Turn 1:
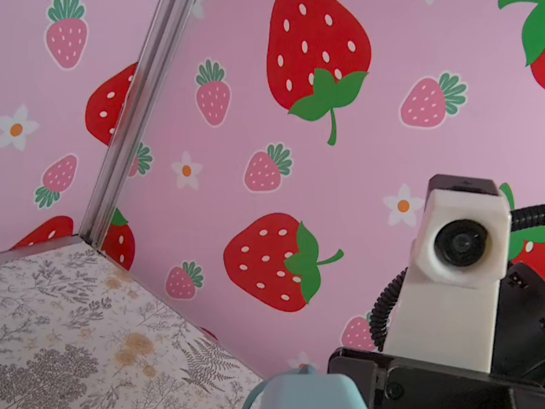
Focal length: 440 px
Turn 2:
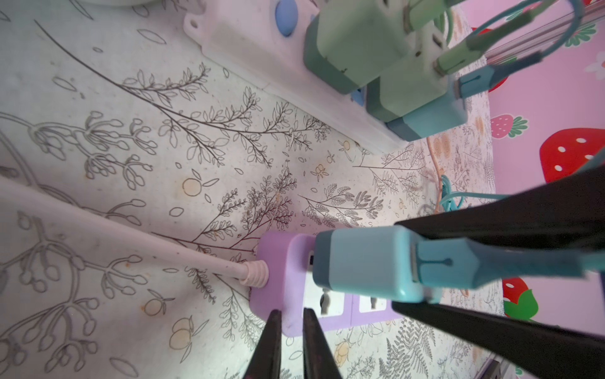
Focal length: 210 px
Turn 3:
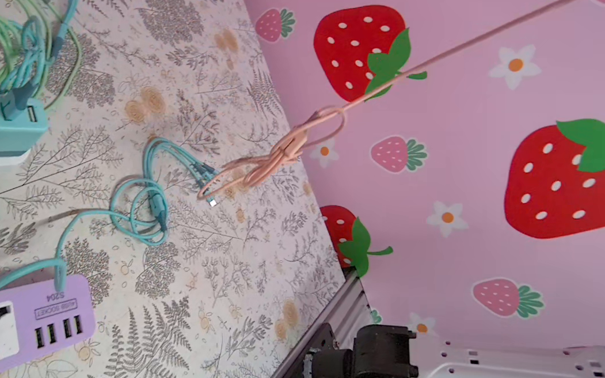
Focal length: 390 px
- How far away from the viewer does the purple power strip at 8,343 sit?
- Estimated at 0.218 metres.
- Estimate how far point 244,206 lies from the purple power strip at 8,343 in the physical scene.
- My estimate is 0.360 metres.
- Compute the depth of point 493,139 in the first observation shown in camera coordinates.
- 0.611 metres from the camera.
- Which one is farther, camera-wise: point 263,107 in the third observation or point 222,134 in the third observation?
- That would be point 263,107 in the third observation.
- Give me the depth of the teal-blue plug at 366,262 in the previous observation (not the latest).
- Its depth is about 0.080 metres.
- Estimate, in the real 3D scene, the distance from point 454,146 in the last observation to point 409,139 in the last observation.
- My estimate is 0.071 metres.
